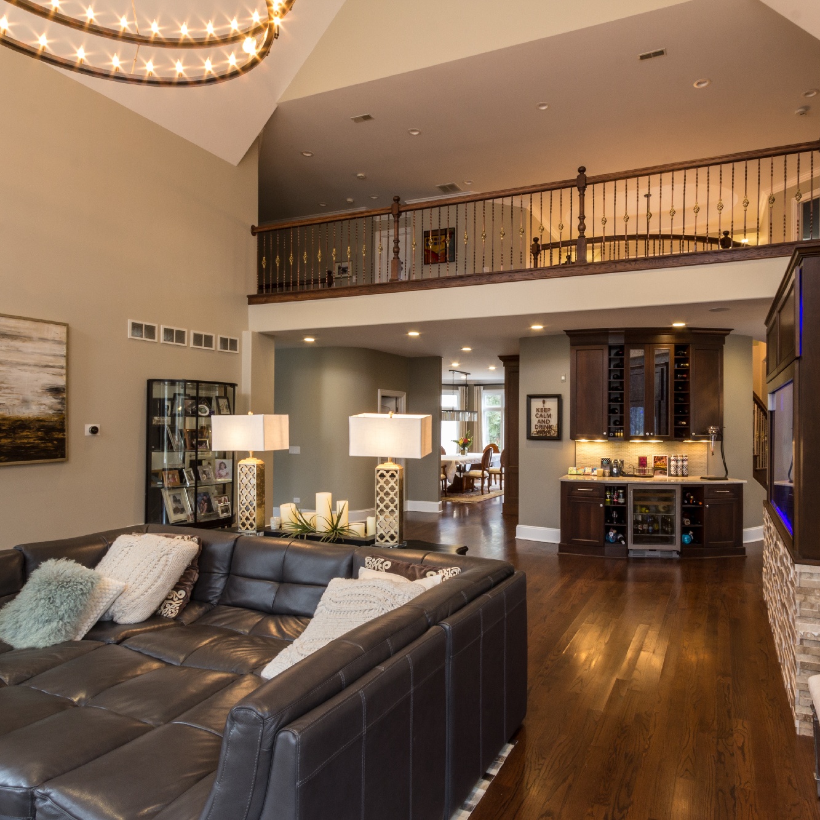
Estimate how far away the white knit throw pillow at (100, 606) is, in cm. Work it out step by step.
Endpoints: (113, 578), (79, 640)
Actual size ≈ 34.2 cm
Apparent size = √((113 - 79)² + (640 - 578)²) = 71 px
Focal length ≈ 610 px
Distance = focal length × actual size / apparent size = 610 × 34.2 / 71 = 293.8 cm
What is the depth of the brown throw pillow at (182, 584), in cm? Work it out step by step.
Endpoints: (197, 557), (158, 614)
Actual size ≈ 37.2 cm
Apparent size = √((197 - 158)² + (614 - 557)²) = 69 px
Distance = focal length × actual size / apparent size = 610 × 37.2 / 69 = 328.9 cm
